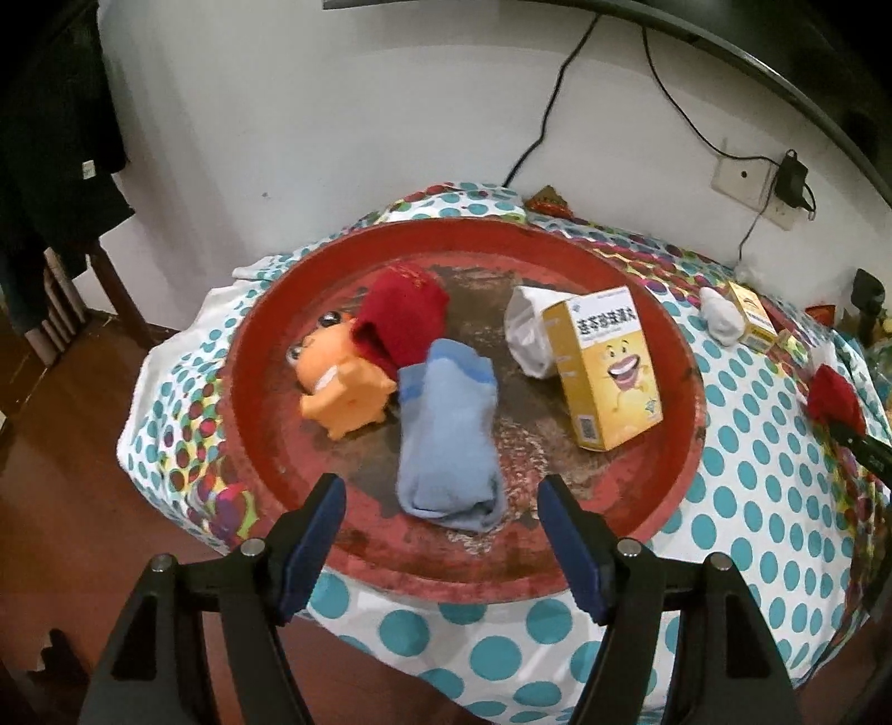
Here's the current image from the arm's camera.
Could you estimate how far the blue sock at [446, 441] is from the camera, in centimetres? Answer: about 15.7 cm
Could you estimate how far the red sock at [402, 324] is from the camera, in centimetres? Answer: about 18.6 cm
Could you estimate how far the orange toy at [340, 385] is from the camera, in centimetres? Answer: about 16.8 cm
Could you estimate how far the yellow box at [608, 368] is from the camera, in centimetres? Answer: about 17.1 cm
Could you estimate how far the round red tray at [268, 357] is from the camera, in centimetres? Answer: about 23.1 cm
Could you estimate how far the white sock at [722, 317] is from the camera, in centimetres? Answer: about 24.9 cm
